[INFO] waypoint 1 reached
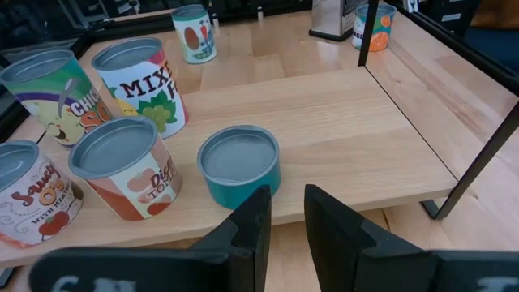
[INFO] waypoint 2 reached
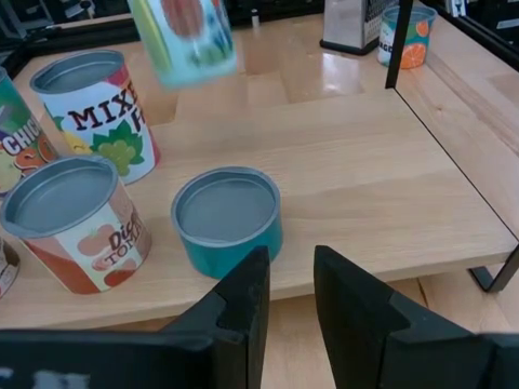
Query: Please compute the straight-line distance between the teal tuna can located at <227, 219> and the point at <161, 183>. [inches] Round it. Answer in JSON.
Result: {"value_in": 4}
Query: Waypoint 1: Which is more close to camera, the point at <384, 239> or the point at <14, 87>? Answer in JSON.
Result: {"value": "point at <384, 239>"}
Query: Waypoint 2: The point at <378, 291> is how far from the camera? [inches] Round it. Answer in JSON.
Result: {"value_in": 3}
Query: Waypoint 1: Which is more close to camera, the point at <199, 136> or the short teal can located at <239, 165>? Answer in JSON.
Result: {"value": "short teal can located at <239, 165>"}
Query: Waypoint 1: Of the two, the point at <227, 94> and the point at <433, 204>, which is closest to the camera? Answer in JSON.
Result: {"value": "point at <433, 204>"}
